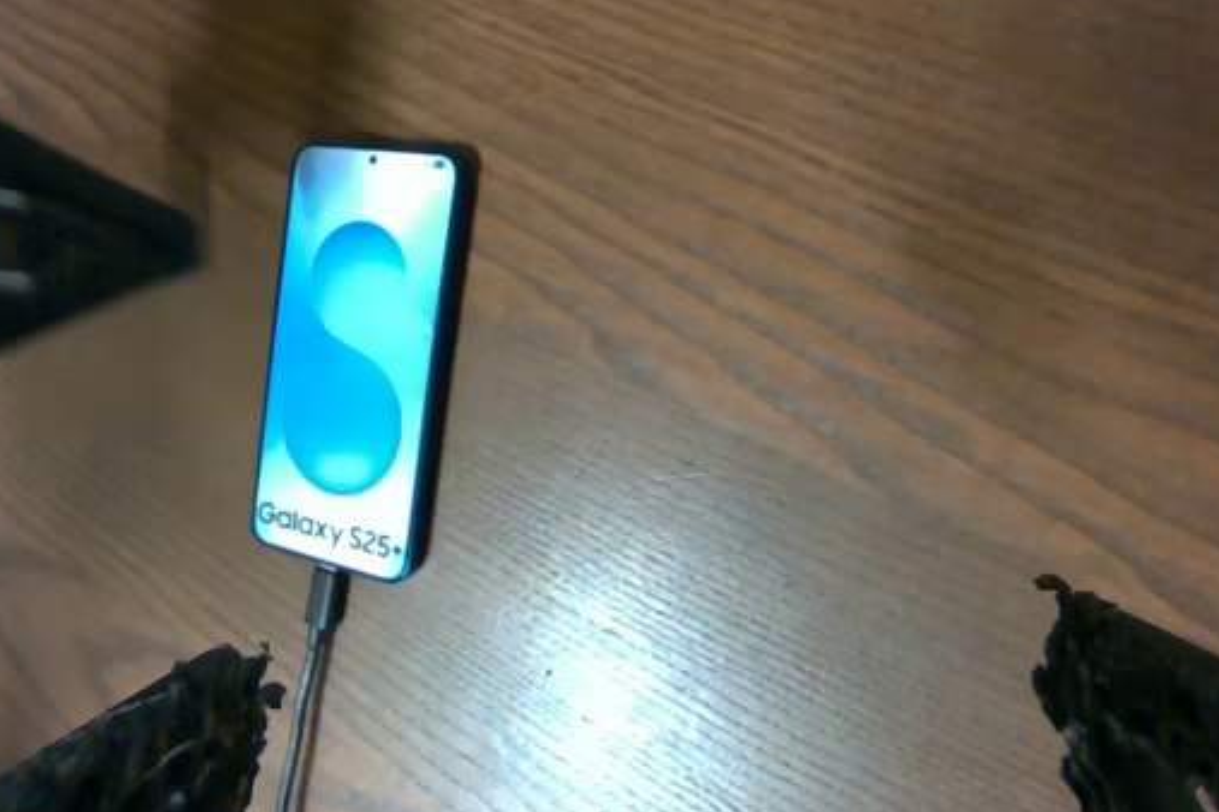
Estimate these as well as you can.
From where this photo was taken, how far away is the phone? In centimeters, please. A rough figure will do. Leave out the unit.
28
How much does the phone measure along its longest side? In centimeters, please. A rough figure will do. Leave out the unit.
16
